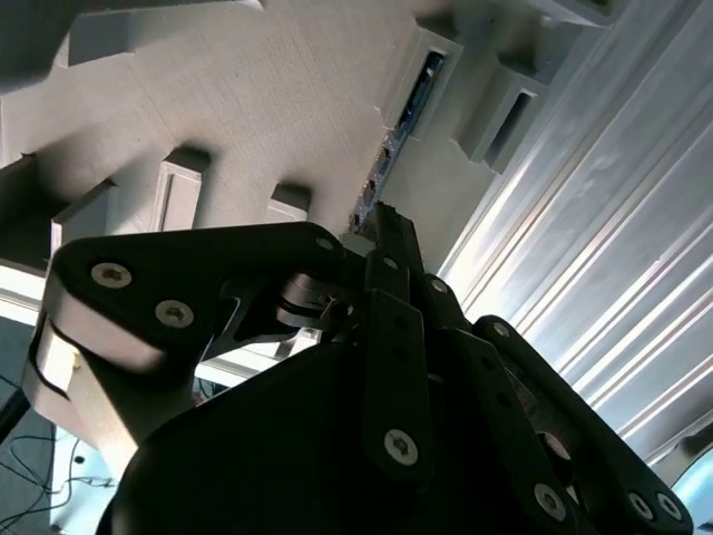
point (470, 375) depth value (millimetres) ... 90
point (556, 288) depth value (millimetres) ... 236
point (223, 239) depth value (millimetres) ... 102
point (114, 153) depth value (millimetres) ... 193
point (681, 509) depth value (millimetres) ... 85
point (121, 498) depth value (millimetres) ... 52
